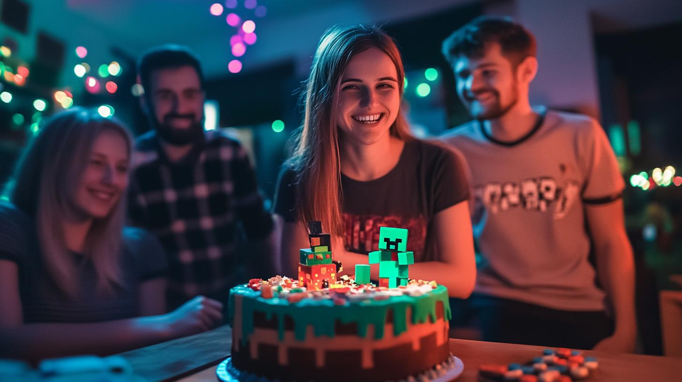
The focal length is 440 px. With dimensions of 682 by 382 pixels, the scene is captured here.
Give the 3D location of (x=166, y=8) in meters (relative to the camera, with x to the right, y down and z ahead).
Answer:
(-1.44, -1.52, 3.68)

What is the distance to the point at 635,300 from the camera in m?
2.64

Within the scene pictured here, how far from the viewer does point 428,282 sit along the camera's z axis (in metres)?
1.06

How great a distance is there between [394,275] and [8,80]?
10.4ft

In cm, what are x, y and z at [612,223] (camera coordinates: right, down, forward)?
(105, 12, 172)

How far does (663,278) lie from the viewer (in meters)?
2.35

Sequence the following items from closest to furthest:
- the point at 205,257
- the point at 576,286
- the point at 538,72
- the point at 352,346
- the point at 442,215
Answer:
the point at 352,346, the point at 442,215, the point at 576,286, the point at 205,257, the point at 538,72

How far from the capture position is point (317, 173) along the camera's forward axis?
1.24 meters

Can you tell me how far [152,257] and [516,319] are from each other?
1.45m

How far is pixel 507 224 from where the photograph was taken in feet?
5.91

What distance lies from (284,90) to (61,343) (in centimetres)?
321

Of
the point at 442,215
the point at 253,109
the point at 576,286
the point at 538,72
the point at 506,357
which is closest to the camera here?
the point at 506,357

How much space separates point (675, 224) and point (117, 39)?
459cm

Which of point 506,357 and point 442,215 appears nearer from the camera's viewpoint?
point 506,357

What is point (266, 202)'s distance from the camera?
252 cm

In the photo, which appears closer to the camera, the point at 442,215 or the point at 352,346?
the point at 352,346

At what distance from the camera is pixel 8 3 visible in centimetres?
304

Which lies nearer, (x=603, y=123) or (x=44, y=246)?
(x=44, y=246)

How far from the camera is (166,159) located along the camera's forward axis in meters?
2.08

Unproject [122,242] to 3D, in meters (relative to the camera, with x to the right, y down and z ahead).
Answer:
(-0.83, 0.19, 1.69)

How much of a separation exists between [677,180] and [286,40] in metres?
3.18

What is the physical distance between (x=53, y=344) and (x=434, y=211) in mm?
1169

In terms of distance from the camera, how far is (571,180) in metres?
1.77
